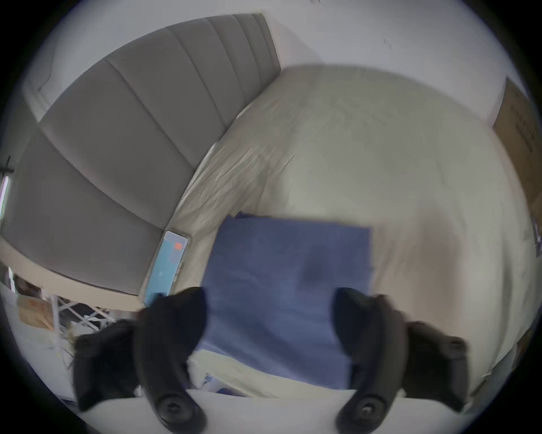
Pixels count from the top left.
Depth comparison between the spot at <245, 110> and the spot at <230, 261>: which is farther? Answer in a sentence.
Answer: The farther one is the spot at <245, 110>.
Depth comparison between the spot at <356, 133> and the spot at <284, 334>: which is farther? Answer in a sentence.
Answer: The farther one is the spot at <356, 133>.
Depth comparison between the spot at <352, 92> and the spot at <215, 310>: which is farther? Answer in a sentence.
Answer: The farther one is the spot at <352, 92>.
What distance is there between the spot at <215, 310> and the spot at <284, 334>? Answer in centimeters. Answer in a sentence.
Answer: That's roughly 9.9 centimeters.
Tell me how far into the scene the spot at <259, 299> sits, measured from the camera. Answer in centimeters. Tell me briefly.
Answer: About 18.9 centimeters.
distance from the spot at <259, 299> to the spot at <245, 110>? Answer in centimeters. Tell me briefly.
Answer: Looks like 51.6 centimeters.
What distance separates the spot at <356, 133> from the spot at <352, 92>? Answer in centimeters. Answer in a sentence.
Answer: My estimate is 25.1 centimeters.
